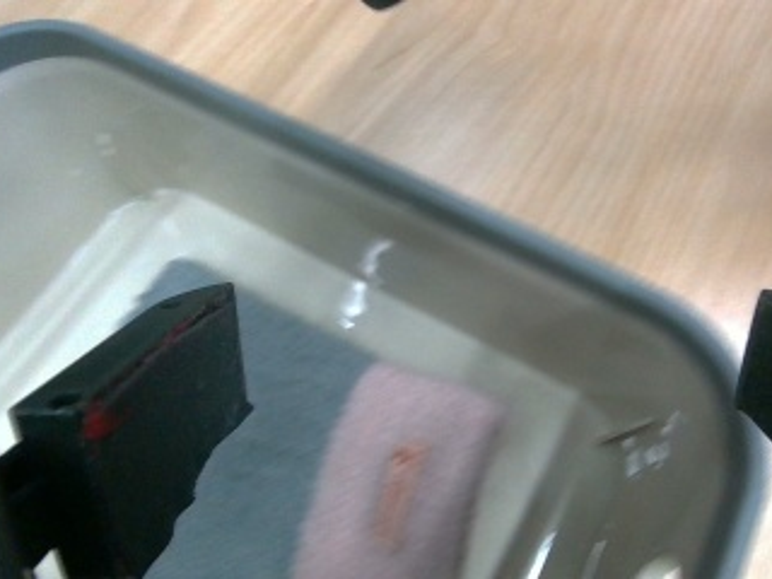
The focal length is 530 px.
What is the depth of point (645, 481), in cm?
16.7
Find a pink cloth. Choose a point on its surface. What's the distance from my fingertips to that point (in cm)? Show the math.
Where the fingertips would meet: at (486, 324), depth ≈ 11.4 cm
Pink cloth: at (389, 515), depth ≈ 19.4 cm
Ahead = object depth - fingertip depth = 19.4 - 11.4 = 8.0 cm
Right of the fingertips ≈ -2.9 cm
Down from the fingertips ≈ 7.6 cm
Total distance = sqrt(ahead^2 + right^2 + down^2) = sqrt(8.0^2 + (-2.9)^2 + 7.6^2) = 11.4 cm
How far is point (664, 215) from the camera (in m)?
0.239
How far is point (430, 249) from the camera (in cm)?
17.2
